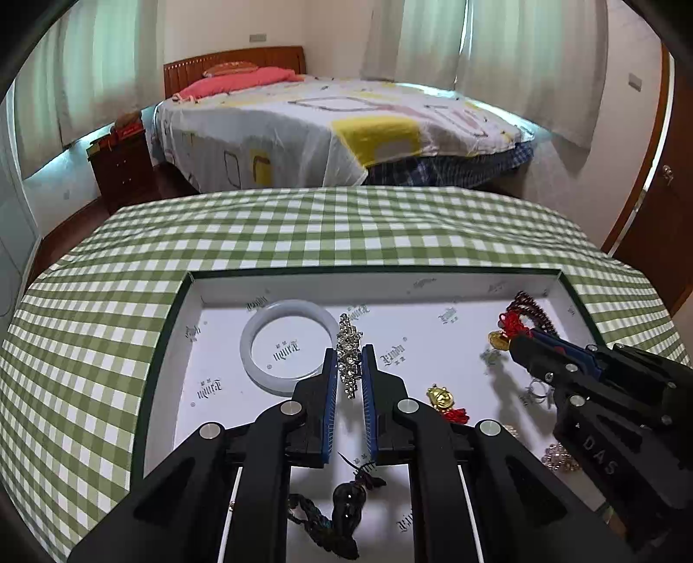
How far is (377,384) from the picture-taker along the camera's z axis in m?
0.09

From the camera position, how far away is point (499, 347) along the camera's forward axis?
0.16m

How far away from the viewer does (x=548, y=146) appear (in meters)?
1.05

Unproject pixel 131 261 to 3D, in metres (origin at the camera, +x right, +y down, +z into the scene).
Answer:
(-0.250, -0.032, 0.226)

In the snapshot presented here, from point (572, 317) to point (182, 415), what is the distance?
0.33 metres

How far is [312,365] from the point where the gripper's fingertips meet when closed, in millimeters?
46

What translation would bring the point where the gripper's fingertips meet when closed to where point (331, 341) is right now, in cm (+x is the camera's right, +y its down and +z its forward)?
(-1.2, 0.1, 5.0)

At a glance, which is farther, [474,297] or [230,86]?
[230,86]

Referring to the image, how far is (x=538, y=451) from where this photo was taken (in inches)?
4.83

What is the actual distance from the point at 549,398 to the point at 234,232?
336 mm

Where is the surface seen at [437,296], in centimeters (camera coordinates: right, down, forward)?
(7.1, 0.5, 20.7)

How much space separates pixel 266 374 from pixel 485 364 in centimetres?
15.4

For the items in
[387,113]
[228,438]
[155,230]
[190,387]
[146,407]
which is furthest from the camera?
[387,113]

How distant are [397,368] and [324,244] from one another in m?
0.14

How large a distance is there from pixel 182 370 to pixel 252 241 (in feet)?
0.49

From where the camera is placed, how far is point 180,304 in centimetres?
15.8

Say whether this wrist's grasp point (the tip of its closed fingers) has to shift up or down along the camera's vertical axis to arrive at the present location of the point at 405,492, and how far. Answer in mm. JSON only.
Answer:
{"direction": "down", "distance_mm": 79}

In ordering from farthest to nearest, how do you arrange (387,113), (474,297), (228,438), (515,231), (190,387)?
(387,113)
(515,231)
(474,297)
(190,387)
(228,438)

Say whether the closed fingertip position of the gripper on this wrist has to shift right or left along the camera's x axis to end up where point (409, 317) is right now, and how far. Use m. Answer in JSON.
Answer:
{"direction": "right", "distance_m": 0.046}

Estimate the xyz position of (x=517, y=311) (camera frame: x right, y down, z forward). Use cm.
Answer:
(14.6, 1.9, 19.8)

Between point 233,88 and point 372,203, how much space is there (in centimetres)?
173.1

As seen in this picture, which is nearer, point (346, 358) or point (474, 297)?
point (346, 358)

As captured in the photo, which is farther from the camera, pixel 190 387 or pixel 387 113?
pixel 387 113

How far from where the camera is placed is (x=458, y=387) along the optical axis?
0.16 meters

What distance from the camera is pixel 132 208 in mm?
354

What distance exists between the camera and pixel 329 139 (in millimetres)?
367

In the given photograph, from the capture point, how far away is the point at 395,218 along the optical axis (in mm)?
306
